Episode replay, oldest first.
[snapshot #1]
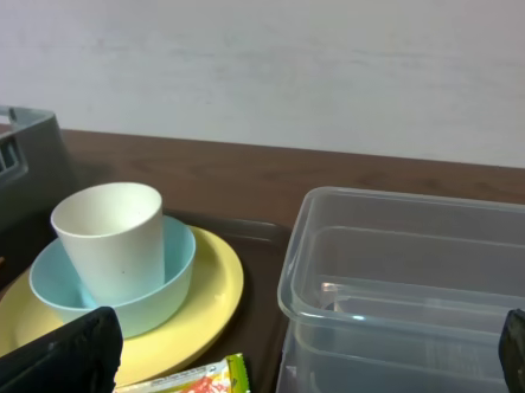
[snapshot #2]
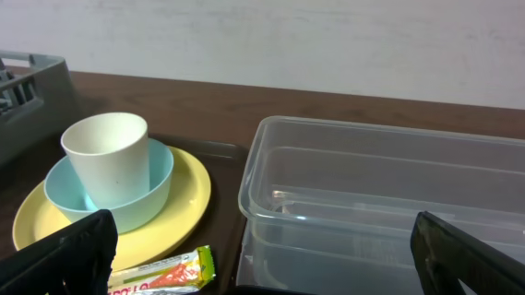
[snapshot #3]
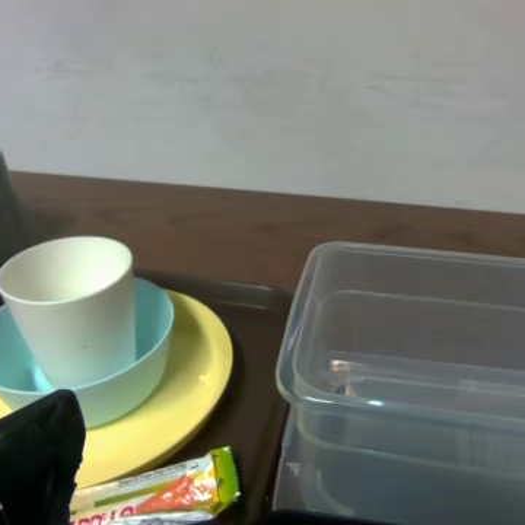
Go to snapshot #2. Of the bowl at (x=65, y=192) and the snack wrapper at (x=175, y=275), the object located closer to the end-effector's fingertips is the snack wrapper.
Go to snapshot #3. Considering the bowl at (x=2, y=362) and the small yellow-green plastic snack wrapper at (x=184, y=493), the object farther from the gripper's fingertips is the bowl.
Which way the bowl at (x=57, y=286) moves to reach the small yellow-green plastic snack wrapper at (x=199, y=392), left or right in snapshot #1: right.
